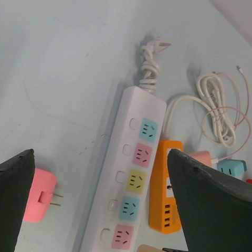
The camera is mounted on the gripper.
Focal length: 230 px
Relative to my fingers, the pink plug at pixel 39,195 is on my left.
The left/right gap between the gripper fingers and the strip at pixel 133,173 measures 0.049 metres right.
The forward offset of the pink plug at pixel 39,195 from the gripper's fingertips along the tool axis is 0.037 metres.
The axial distance from the jaws to the strip at pixel 133,173 is 0.087 metres.
